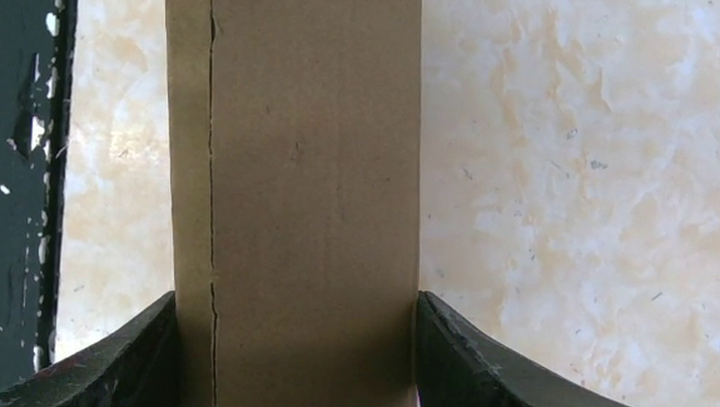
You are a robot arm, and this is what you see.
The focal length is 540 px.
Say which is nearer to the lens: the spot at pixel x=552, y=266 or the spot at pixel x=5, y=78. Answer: spot at pixel x=5, y=78
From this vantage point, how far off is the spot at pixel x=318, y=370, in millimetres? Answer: 114
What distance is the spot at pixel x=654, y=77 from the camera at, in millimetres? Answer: 342
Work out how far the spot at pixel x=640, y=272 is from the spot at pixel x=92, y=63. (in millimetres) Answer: 348
